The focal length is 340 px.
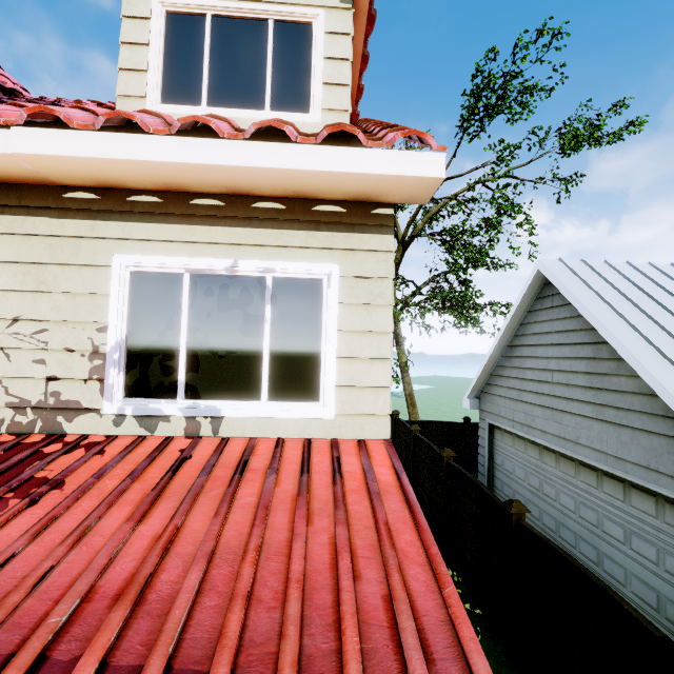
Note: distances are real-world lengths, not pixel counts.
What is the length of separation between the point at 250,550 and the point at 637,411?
5.74 metres

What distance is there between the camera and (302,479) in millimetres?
2359

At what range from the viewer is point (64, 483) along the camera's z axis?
2.23 meters

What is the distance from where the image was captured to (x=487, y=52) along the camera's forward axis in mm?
11109

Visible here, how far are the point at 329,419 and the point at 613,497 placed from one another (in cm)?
533

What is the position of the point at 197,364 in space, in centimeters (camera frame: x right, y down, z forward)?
(-126, 25, 304)

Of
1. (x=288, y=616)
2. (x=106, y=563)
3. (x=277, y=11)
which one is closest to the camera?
(x=288, y=616)

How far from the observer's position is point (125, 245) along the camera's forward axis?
9.86 feet

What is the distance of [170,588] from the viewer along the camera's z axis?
1523 mm

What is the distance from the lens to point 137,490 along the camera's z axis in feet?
7.20

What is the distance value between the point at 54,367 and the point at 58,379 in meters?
0.11

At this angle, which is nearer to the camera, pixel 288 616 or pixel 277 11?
pixel 288 616

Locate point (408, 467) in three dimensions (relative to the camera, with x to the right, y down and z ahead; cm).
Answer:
(239, 437, 1131)

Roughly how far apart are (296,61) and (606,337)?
5500 mm

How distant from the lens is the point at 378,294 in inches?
122

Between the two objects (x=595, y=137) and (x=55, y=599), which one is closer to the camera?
(x=55, y=599)

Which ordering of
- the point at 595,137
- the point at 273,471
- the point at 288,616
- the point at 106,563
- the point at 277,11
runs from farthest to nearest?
the point at 595,137
the point at 277,11
the point at 273,471
the point at 106,563
the point at 288,616

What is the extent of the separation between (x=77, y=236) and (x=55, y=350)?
1018 millimetres

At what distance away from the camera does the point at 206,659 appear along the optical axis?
125cm

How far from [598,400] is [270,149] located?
20.2 ft

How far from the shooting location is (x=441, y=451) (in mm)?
8039

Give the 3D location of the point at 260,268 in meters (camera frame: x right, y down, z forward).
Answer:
(-0.69, -0.62, 3.05)

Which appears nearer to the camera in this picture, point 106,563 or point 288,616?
point 288,616
